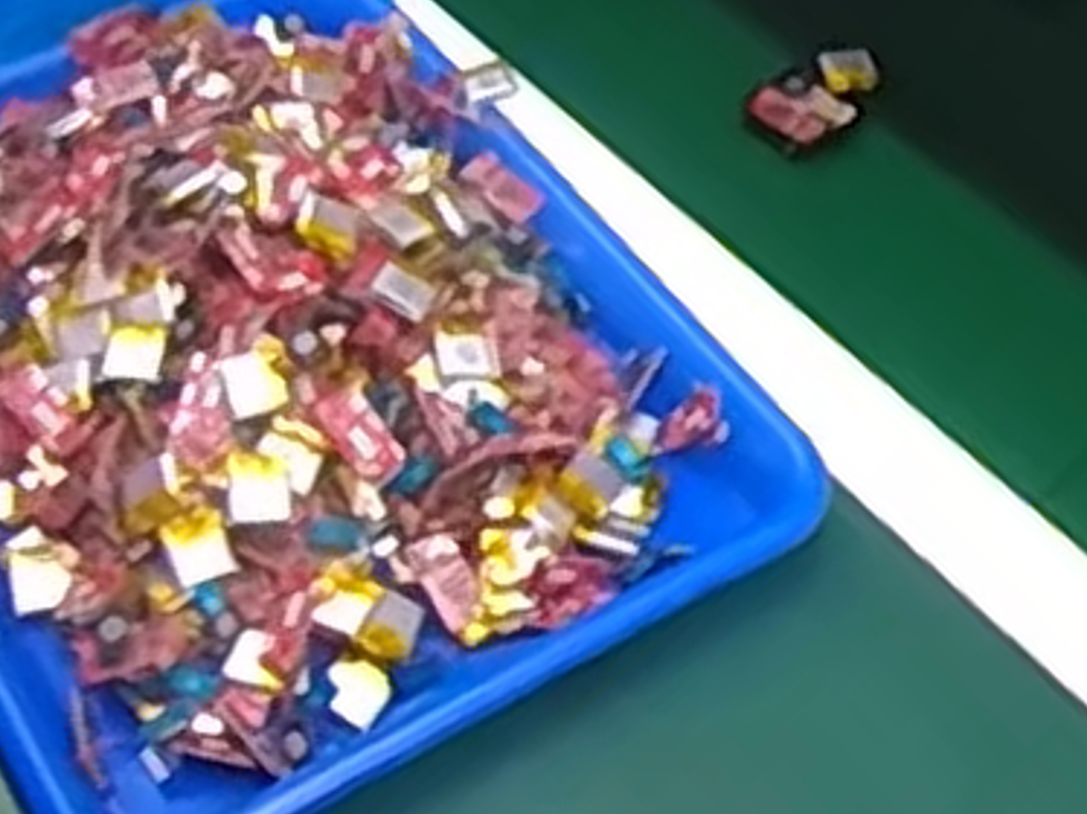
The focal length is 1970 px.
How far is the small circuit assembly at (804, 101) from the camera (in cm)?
78.1
